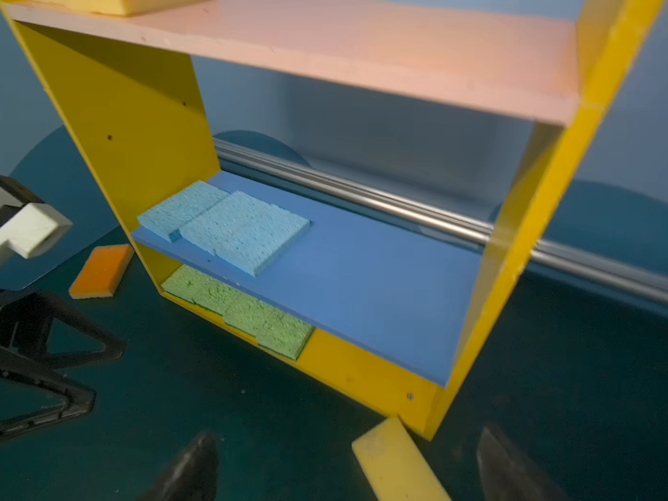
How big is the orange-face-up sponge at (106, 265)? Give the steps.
Real size ~ 11.7 cm
Edge pixels: (87, 297), (119, 244)
Size in pixels = sqrt((119 - 87)**2 + (297 - 244)**2) = 62 px
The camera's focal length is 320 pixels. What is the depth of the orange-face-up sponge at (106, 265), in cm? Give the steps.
Distance = focal length * real size / size in pixels = 320 * 11.7 / 62 = 60.4 cm
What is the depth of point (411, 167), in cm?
63.8
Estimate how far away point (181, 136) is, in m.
0.516
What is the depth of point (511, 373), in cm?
49.3
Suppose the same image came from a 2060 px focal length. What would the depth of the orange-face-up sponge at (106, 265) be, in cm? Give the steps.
Distance = focal length * real size / size in pixels = 2060 * 11.7 / 62 = 388.7 cm
